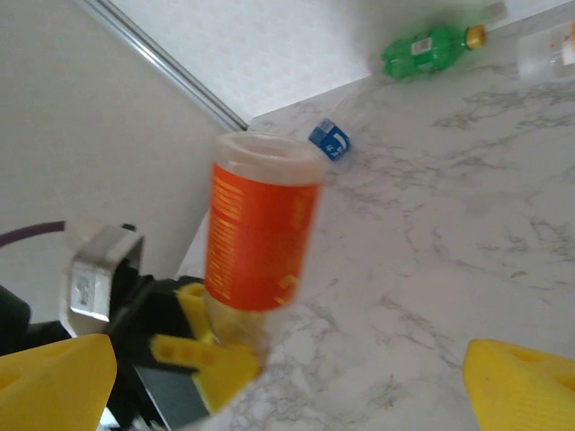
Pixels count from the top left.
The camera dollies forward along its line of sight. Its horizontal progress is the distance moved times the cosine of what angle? 36 degrees
